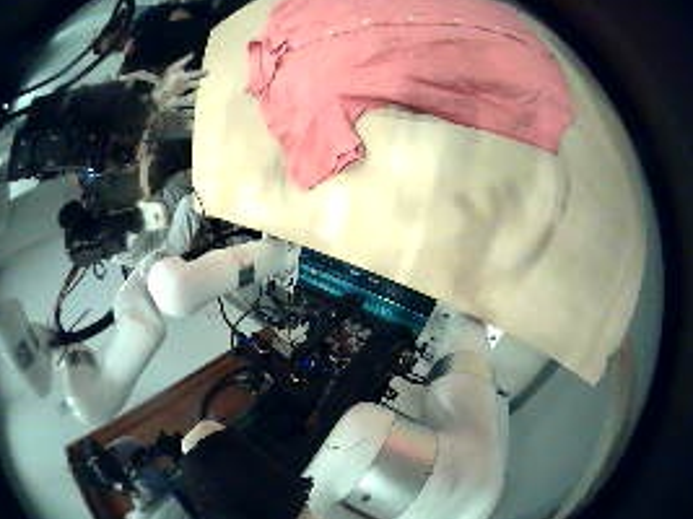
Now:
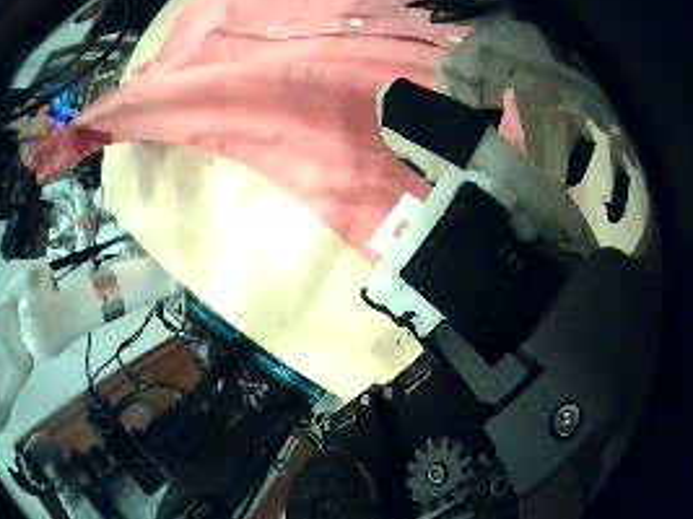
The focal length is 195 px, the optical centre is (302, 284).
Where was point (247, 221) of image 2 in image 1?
[374, 186]
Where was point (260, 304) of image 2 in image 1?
[386, 240]
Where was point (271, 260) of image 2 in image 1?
[393, 206]
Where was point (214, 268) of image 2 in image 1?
[345, 224]
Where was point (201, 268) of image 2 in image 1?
[332, 227]
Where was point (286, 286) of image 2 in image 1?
[406, 221]
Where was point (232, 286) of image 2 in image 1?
[362, 233]
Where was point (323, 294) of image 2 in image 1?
[430, 220]
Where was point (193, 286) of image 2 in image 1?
[322, 245]
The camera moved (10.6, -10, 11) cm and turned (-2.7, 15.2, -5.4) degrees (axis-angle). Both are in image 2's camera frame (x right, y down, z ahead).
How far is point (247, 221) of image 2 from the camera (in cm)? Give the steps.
Match in image 1: (374, 186)
Lens distortion: too large to triangulate
Estimated depth ≈ 18.1 cm
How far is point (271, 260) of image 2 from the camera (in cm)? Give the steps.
Match in image 1: (393, 206)
Lens distortion: too large to triangulate
Estimated depth ≈ 18.3 cm
